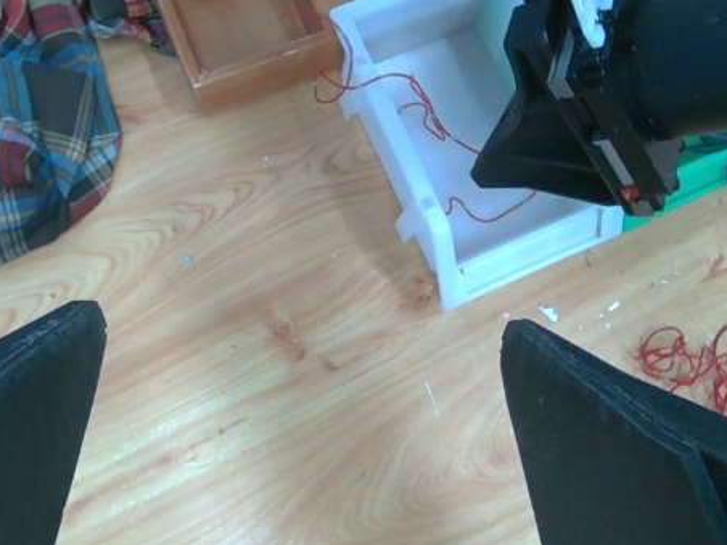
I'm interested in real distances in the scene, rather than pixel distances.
Going straight from pixel <412, 333> to pixel <706, 69> covers 24.6cm.
Seen from the camera, pixel <575, 526> lies at a depth of 11.2cm.
Looking through the camera, pixel <299, 171> is about 45.1cm away.
